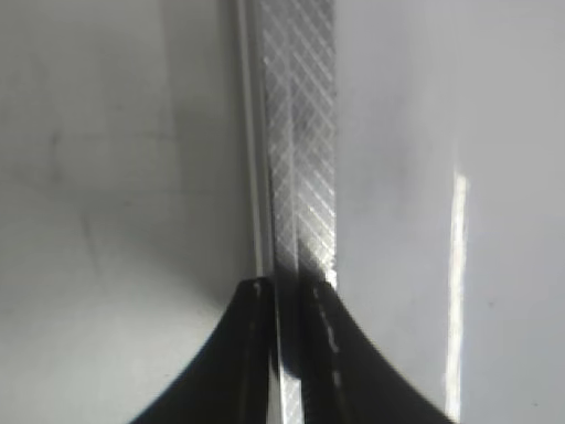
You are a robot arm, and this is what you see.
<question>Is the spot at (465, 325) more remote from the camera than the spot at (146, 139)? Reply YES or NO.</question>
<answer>YES.</answer>
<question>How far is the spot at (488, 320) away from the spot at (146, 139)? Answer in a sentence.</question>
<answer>The distance is about 9.4cm.</answer>
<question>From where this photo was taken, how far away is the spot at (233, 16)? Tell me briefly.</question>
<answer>Somewhere near 9.6cm.</answer>
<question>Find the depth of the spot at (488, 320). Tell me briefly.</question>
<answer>13.8cm.</answer>
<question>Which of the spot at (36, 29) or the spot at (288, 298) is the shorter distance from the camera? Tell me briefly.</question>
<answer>the spot at (36, 29)</answer>
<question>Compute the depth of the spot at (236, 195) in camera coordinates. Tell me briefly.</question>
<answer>About 10.8cm from the camera.</answer>
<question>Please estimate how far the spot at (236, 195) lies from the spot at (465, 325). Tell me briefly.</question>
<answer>roughly 6.8cm</answer>
